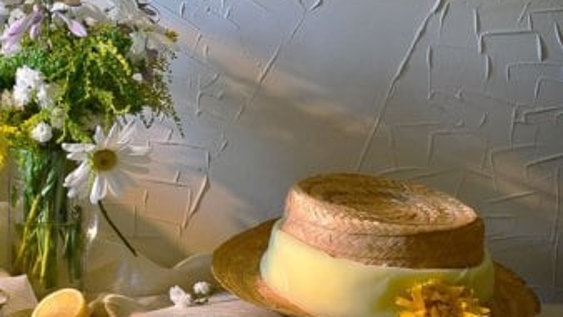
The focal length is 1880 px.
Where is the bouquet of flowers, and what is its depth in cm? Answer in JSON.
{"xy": [37, 87], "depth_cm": 161.3}
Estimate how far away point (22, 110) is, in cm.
164.7
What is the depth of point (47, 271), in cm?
169.9
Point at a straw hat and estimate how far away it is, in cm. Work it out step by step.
Position in the image: (338, 191)
Opposite edges: (222, 244), (538, 301)
Apparent span = √((538 - 222)² + (301 - 244)²) = 321 px
Actual span ≈ 29.1 cm
Depth = focal length · actual span / apparent span = 1880 · 29.1 / 321 = 170.4 cm
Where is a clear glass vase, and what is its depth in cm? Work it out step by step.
Position in the image: (47, 222)
Opposite edges: (35, 150), (59, 287)
Apparent span = √((59 - 35)² + (287 - 150)²) = 139 px
Actual span ≈ 12.5 cm
Depth = focal length · actual span / apparent span = 1880 · 12.5 / 139 = 169.1 cm
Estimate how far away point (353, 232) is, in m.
1.583
